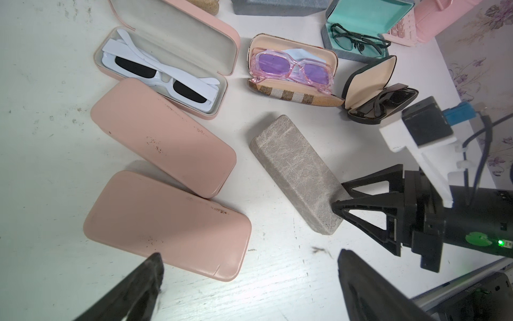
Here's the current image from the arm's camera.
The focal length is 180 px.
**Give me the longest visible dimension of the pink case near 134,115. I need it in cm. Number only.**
16.7

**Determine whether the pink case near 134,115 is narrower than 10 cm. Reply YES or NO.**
YES

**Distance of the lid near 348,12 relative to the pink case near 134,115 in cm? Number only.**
42.6

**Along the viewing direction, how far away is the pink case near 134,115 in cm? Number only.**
21.2

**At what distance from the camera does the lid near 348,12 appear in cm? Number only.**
35.9

